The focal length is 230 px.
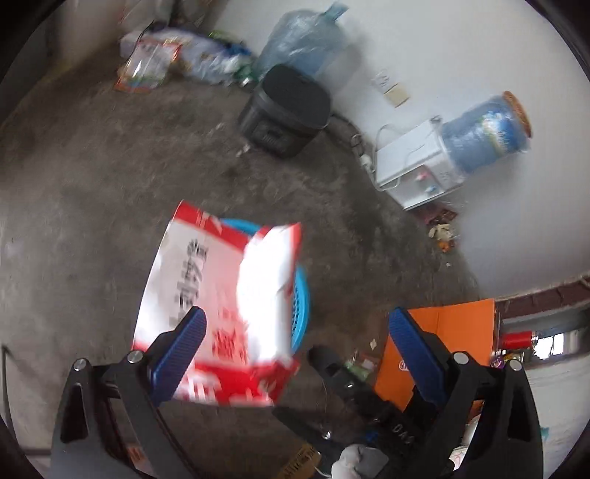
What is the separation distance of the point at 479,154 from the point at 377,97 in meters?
0.535

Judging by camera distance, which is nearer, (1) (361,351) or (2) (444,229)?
(1) (361,351)

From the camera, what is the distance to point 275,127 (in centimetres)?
56.6

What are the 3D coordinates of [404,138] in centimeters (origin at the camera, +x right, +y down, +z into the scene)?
(53.4, -53.6, 92.3)

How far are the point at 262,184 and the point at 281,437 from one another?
0.780m

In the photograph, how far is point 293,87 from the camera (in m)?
0.560

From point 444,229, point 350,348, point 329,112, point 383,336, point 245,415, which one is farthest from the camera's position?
point 444,229

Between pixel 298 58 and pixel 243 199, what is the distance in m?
0.566

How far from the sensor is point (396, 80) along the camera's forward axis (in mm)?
735

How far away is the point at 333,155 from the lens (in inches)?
34.75

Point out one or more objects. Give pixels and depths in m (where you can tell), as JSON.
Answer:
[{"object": "big water jug", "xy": [302, 41]}, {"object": "black appliance", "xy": [286, 111], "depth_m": 0.521}, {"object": "orange box", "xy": [450, 339], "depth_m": 0.560}, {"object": "white dispenser", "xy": [417, 166], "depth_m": 0.831}, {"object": "blue mesh basket", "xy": [303, 295]}]

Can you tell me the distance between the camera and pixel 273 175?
695mm

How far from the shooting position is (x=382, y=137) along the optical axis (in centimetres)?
103.5

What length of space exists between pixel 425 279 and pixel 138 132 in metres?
1.395

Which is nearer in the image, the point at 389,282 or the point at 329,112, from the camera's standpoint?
the point at 329,112

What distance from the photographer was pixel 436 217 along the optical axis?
1210mm

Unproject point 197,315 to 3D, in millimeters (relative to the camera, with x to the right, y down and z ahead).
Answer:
(-47, 33, 100)

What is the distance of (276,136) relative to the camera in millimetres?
603
